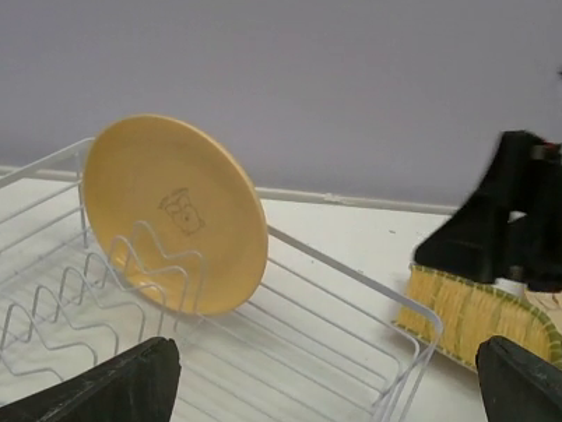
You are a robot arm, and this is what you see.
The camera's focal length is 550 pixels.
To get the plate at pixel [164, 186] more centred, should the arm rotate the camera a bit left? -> Yes.
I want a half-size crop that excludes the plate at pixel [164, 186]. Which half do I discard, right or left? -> Left.
